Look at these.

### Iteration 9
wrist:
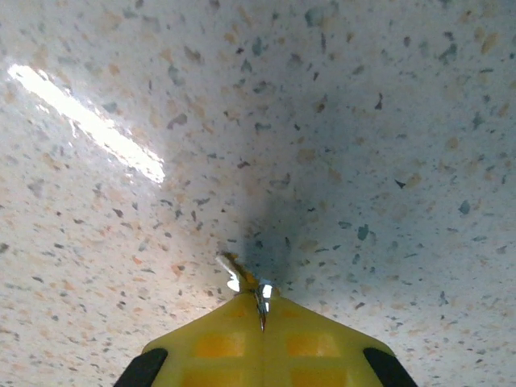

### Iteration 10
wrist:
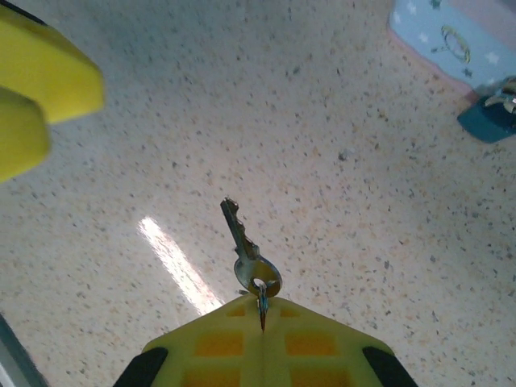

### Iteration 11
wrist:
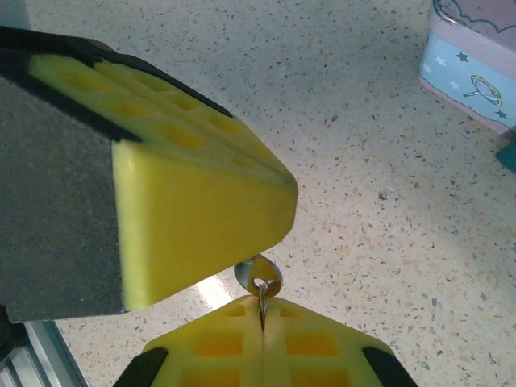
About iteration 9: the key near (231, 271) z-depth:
3.6 in
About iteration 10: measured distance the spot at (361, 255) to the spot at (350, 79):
4.4 in
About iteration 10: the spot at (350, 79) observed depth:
7.9 in
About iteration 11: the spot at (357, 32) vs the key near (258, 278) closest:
The key near (258, 278)
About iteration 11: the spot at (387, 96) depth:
8.5 in
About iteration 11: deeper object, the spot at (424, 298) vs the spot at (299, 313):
The spot at (424, 298)
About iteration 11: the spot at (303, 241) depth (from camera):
8.8 in
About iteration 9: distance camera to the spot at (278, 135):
2.7 in
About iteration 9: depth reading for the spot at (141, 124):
2.7 in
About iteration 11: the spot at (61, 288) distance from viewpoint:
2.5 in
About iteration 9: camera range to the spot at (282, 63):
2.4 in
